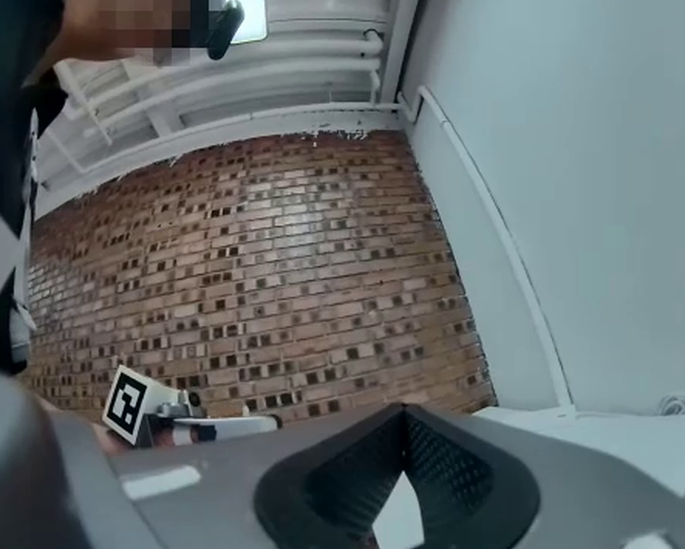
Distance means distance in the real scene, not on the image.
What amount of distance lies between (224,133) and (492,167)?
156.2cm

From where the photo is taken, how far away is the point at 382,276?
1027 millimetres

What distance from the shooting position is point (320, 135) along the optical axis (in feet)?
4.622

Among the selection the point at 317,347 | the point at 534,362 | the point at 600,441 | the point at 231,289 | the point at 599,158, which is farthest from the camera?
the point at 231,289

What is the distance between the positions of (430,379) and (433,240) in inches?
26.22

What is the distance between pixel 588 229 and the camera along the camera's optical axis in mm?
348

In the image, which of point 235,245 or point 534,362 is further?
point 235,245

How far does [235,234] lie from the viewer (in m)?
1.135

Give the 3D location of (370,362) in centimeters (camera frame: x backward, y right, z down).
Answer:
(-88.8, 10.0, 35.0)

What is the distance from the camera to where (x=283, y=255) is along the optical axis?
3.541ft

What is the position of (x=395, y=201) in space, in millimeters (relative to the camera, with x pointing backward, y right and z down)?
(-1188, 264, -387)

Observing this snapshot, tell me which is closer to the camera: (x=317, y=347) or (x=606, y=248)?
(x=606, y=248)

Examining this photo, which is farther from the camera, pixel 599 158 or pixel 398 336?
pixel 398 336

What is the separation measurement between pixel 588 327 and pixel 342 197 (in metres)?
1.159

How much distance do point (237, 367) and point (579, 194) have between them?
4.106 ft

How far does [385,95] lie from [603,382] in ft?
6.323

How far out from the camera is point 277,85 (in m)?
1.489

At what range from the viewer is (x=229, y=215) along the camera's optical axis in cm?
117.7

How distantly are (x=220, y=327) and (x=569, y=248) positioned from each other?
1.248 m

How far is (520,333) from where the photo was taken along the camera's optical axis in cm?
62.0

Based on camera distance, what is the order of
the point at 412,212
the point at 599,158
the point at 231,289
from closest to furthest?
1. the point at 599,158
2. the point at 231,289
3. the point at 412,212

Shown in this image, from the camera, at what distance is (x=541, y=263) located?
0.514m

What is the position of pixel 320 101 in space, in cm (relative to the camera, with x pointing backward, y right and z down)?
(-163.1, -22.9, -132.2)
